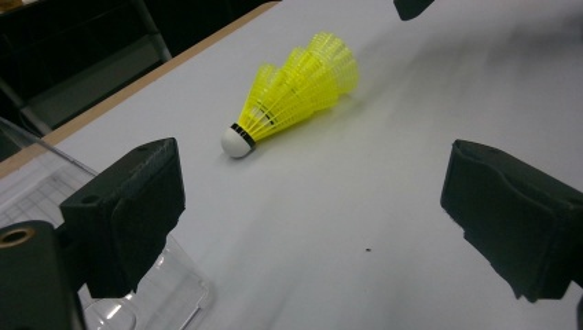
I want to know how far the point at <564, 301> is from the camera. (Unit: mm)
139 millimetres

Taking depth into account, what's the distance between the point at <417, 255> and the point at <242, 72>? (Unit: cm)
32.2 centimetres

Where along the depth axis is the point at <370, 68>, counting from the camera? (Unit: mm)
340 millimetres

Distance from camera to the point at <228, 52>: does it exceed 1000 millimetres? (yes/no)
no

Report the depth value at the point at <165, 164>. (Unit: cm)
8.6 centimetres

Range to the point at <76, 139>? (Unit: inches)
14.2 inches

